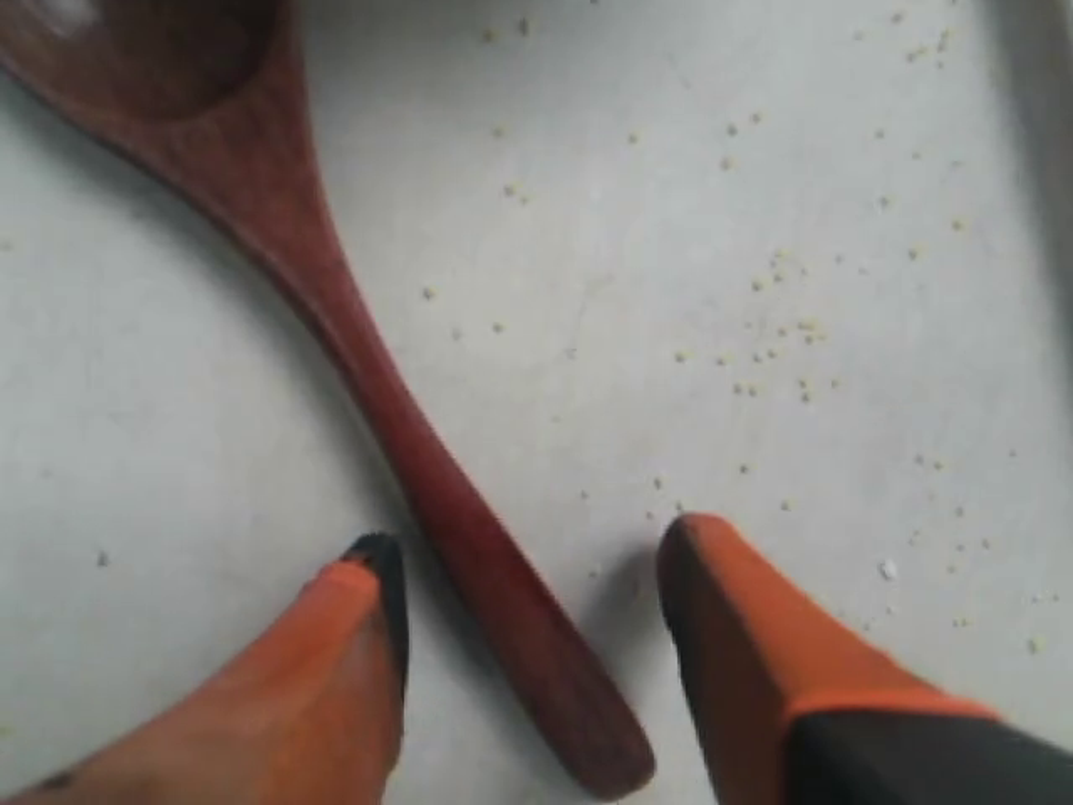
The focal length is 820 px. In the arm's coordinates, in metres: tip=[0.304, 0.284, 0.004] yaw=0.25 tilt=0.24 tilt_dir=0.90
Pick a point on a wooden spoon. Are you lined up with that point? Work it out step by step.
Wooden spoon: at (188, 84)
Where the gripper would land: (532, 573)
Error right in the image ≈ -0.046 m
Error up in the image ≈ 0.070 m
Image right, in the arm's axes = (cos(yaw), sin(yaw)) = (cos(0.25), sin(0.25)) = (0.969, 0.247)
Image up, in the arm's axes = (-sin(yaw), cos(yaw)) = (-0.247, 0.969)
Move = error right × image right + error up × image up = -0.046 × (0.969, 0.247) + 0.070 × (-0.247, 0.969) = (-0.062, 0.056) m
Target = tip + move = (0.304, 0.284) + (-0.062, 0.056) = (0.242, 0.340) m
Length of the move = √((-0.062)² + 0.056²) = 0.084 m
Lined up (within 0.02 m)? 0.084 ≥ 0.02, so no
